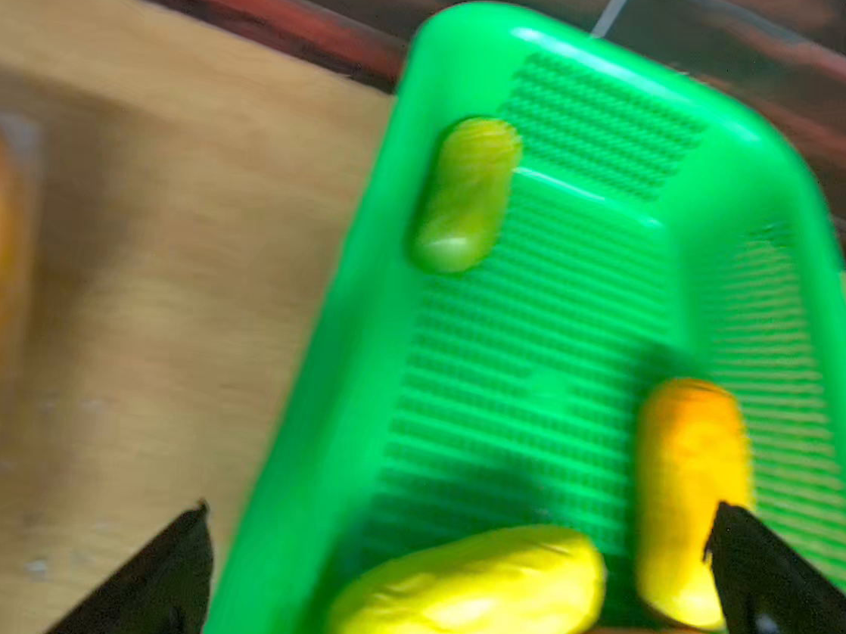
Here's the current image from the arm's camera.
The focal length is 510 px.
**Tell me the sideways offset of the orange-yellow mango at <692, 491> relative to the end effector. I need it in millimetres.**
Approximately 114 millimetres right.

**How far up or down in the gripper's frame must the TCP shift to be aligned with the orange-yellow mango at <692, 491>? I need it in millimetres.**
You'd move 121 millimetres down.

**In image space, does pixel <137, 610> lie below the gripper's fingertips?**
Yes.

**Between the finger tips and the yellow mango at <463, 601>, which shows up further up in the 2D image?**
In the 2D image, the finger tips appear further up.

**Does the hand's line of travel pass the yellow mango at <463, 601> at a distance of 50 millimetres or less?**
no

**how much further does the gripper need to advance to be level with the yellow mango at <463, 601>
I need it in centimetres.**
5.9 centimetres ahead.

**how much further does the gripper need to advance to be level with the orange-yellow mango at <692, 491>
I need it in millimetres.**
Still 105 millimetres.

